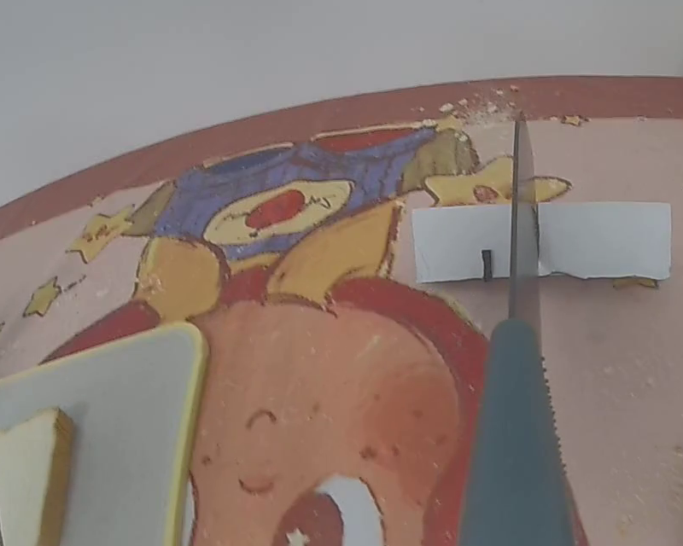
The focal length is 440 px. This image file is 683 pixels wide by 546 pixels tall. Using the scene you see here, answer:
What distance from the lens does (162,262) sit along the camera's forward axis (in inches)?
11.98

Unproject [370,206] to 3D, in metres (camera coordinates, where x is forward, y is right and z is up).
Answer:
(0.271, 0.016, 0.039)

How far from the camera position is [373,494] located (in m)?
0.144

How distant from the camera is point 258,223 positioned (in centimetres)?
29.8

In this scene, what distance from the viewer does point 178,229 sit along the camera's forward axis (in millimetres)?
330

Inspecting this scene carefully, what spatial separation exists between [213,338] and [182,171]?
8.91 inches

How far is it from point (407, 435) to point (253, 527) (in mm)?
66

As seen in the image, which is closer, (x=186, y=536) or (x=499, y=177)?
(x=186, y=536)

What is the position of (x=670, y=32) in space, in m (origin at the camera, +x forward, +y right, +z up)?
(0.293, 0.254, 0.225)

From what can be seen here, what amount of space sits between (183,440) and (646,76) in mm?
434

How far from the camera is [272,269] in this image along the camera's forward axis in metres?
0.256

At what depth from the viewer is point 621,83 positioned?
32.2 centimetres

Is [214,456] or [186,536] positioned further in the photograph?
[214,456]

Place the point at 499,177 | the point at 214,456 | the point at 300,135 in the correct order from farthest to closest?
the point at 300,135 → the point at 499,177 → the point at 214,456

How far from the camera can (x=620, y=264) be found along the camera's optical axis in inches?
6.65

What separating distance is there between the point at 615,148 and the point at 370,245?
17.2cm

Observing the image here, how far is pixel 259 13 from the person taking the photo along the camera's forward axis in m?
0.385

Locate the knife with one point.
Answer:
(518, 421)
